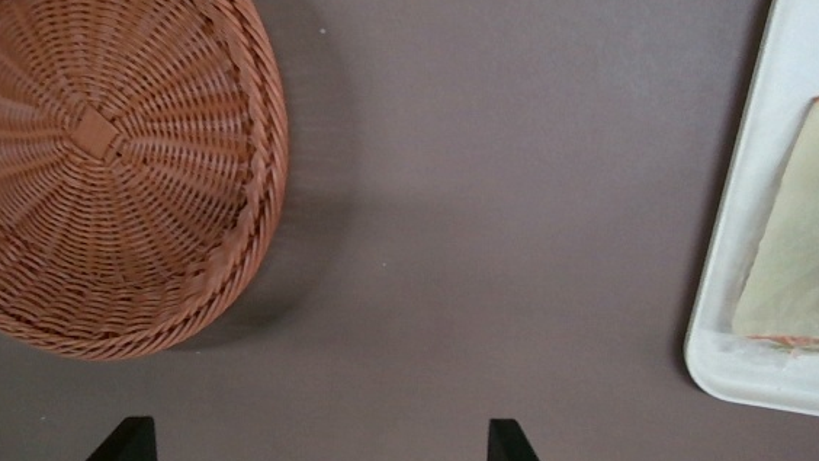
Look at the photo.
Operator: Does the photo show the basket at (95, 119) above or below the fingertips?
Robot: In the photo, the basket at (95, 119) is above the fingertips.
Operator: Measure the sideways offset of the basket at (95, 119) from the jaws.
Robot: The lateral shift required before the jaws line up with the basket is 17.5 cm to the left.
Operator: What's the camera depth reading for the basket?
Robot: The basket appears at a camera distance of 38.7 cm.
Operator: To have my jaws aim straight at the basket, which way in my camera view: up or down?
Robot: To aim directly at the basket, the end effector must shift, in its own camera frame, up.
